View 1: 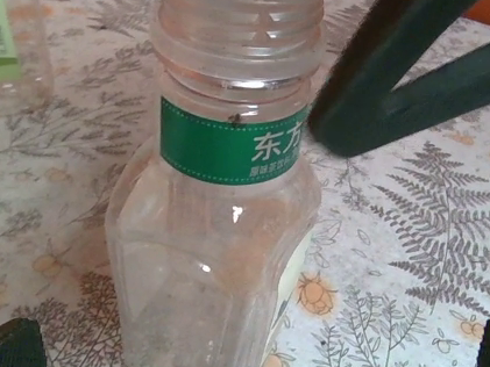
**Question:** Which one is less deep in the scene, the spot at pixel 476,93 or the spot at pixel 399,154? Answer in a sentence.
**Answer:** Of the spot at pixel 476,93 and the spot at pixel 399,154, the camera is closer to the spot at pixel 476,93.

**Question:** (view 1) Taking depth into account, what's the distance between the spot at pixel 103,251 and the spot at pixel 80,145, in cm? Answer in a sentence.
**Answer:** In the real scene, the spot at pixel 103,251 and the spot at pixel 80,145 are separated by 9 centimetres, point to point.

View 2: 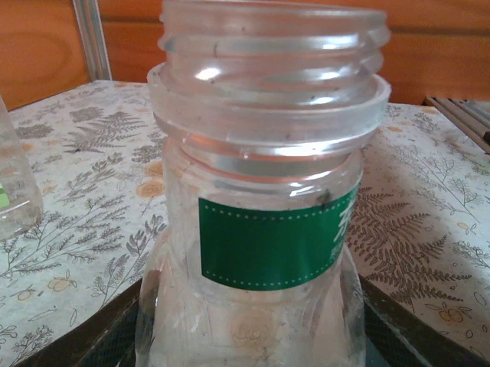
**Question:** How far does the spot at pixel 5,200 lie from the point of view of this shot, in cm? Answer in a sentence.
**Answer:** The distance from the camera to the spot at pixel 5,200 is 21 centimetres.

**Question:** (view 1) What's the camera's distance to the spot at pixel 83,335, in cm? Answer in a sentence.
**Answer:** The spot at pixel 83,335 has a depth from the camera of 20 centimetres.

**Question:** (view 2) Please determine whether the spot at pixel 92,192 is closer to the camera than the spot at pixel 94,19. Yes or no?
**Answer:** yes

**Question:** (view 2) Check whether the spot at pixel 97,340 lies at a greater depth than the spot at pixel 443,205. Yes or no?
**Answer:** no

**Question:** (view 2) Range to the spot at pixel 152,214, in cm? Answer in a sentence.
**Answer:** Looking through the camera, the spot at pixel 152,214 is about 26 centimetres away.

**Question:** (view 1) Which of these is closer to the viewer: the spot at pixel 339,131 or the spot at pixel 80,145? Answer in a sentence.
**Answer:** Of the spot at pixel 339,131 and the spot at pixel 80,145, the lower depth value goes to the spot at pixel 339,131.

